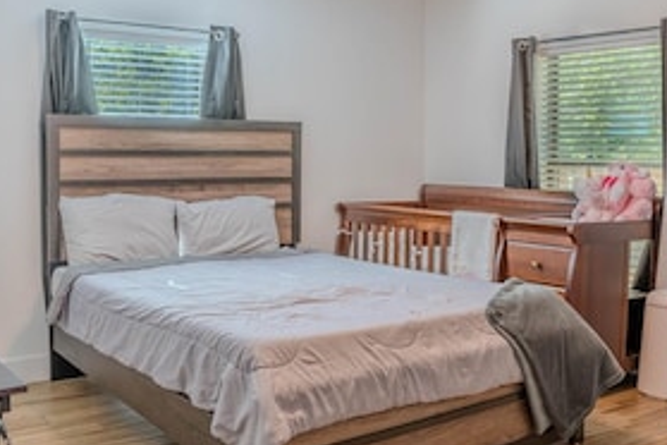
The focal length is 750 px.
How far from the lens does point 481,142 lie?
553 cm

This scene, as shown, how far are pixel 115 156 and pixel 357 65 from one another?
2.05m

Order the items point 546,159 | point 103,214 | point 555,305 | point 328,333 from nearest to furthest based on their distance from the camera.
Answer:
point 328,333
point 555,305
point 103,214
point 546,159

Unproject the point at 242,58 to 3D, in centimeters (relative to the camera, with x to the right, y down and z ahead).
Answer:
(-62, -110, 490)

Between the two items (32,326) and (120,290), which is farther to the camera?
(32,326)

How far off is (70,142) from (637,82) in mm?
3392

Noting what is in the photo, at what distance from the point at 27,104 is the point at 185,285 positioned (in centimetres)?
153

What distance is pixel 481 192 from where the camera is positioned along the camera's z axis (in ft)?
17.8

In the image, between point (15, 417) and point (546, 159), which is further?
point (546, 159)

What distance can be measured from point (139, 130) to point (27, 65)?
0.73 meters

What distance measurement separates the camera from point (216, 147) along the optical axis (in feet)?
15.5

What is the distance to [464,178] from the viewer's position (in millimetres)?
5670

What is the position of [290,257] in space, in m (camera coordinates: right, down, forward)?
(-0.28, 0.21, 4.56)

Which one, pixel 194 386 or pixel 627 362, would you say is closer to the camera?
pixel 194 386

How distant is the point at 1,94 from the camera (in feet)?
13.1

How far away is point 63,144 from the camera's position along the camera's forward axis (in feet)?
13.5

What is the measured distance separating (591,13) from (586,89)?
479 mm

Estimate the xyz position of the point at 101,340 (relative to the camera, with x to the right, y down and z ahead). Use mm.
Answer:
(-1087, 546, 3421)

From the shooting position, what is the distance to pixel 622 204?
4.52 m

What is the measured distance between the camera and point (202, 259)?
4.29 metres

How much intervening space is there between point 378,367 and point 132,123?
2441mm

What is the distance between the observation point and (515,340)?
3.12m

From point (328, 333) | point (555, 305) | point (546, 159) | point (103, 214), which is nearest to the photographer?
point (328, 333)
